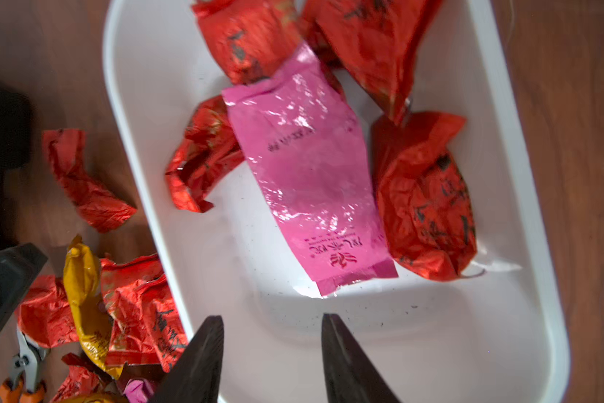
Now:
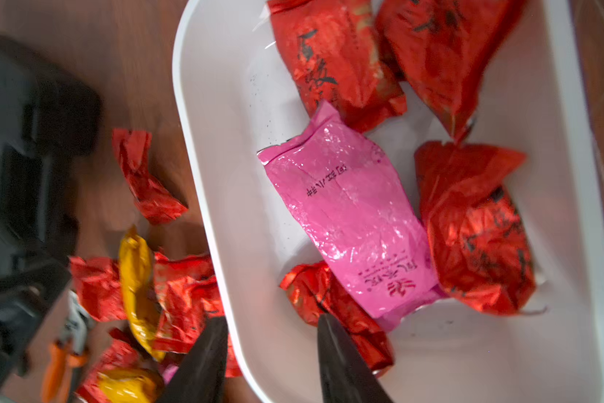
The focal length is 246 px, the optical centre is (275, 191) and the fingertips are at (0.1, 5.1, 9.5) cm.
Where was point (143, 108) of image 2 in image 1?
[78, 109]
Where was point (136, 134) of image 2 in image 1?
[67, 133]
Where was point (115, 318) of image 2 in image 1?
[67, 341]
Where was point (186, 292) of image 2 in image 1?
[138, 296]
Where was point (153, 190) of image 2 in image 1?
[93, 193]
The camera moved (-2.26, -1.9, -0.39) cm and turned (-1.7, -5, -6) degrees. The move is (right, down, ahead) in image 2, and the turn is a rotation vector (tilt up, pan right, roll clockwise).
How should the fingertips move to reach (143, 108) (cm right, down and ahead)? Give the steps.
Same point in image 1: (78, 109)
Lens distortion: small
With the camera's turn undone = (78, 109) rotated by (1.7, 5, 6) degrees = (118, 88)
Parallax in x = 118 - 143 = -25 px
Pixels from centre = 118 - 275 = -157 px
Depth = (focal length * move right - pixels from centre * move ahead) / parallax = (246 * (-2.26) - (-157) * (-0.39)) / (-25) = (-555.96 - 61.23) / (-25) = -617.19 / (-25) = 24.7 cm
Right of the camera: about -13.3 cm
Down from the camera: about -7.8 cm
Offset = (right, down, depth) - fingertips = (-13.3, -7.8, 24.7) - (0.1, 5.1, 9.5) = (-13.4, -12.9, 15.2) cm
Would the fingertips close on that exact spot? no
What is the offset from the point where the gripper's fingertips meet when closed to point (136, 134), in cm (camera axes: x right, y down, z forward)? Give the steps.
Same point in image 1: (67, 133)
Lens distortion: small
With the camera's turn undone = (67, 133) rotated by (1.7, 5, 6) degrees = (107, 110)
Parallax in x = 107 - 136 = -29 px
Pixels from centre = 107 - 275 = -168 px
Depth = (focal length * move right - pixels from centre * move ahead) / parallax = (246 * (-2.26) - (-168) * (-0.39)) / (-29) = (-555.96 - 65.52) / (-29) = -621.48 / (-29) = 21.4 cm
Right of the camera: about -12.1 cm
Down from the camera: about -4.6 cm
Offset = (right, down, depth) - fingertips = (-12.1, -4.6, 21.4) - (0.1, 5.1, 9.5) = (-12.2, -9.7, 11.9) cm
Would the fingertips close on that exact spot? no
